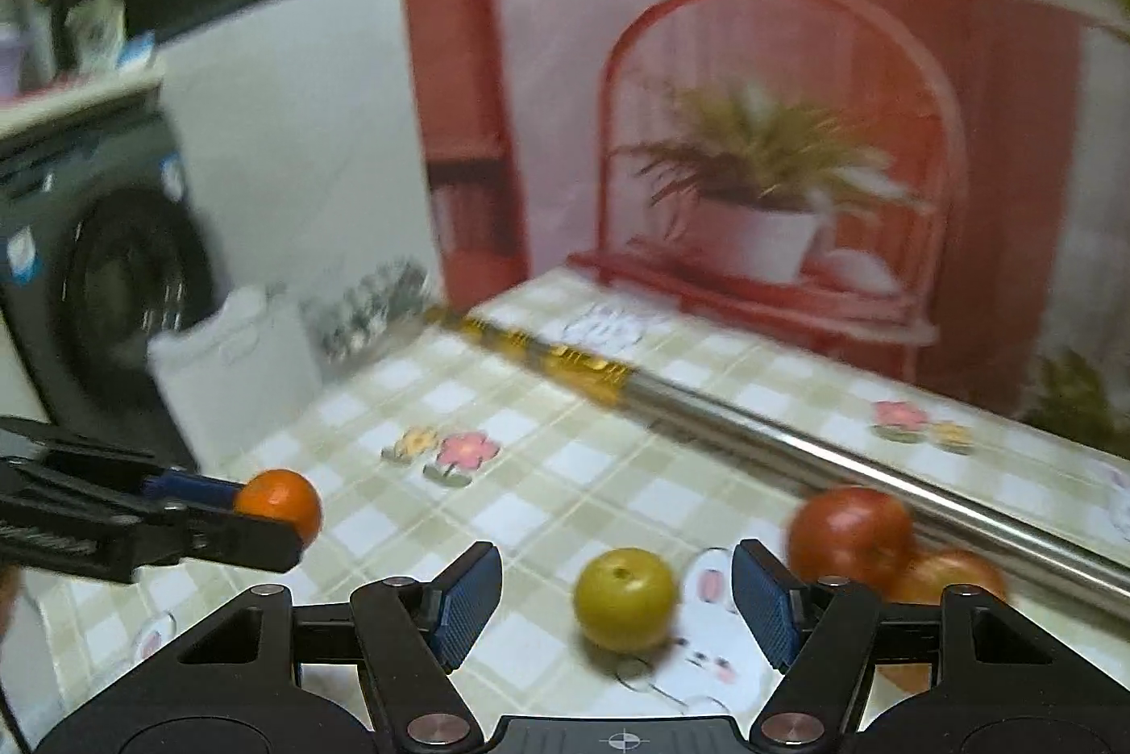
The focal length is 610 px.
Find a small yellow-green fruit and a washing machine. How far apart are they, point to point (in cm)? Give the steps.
Small yellow-green fruit: at (623, 598), depth ≈ 24.5 cm
Washing machine: at (105, 284), depth ≈ 95.2 cm
Difference in the image plane ≈ 119.3 cm
Depth difference = 95.2 - 24.5 = 70.7 cm
Distance = sqrt(difference in the image plane^2 + depth difference^2) = sqrt(119.3^2 + 70.7^2) = 138.7 cm
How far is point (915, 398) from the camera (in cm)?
41.9
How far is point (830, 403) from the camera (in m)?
0.417
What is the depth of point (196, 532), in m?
0.161
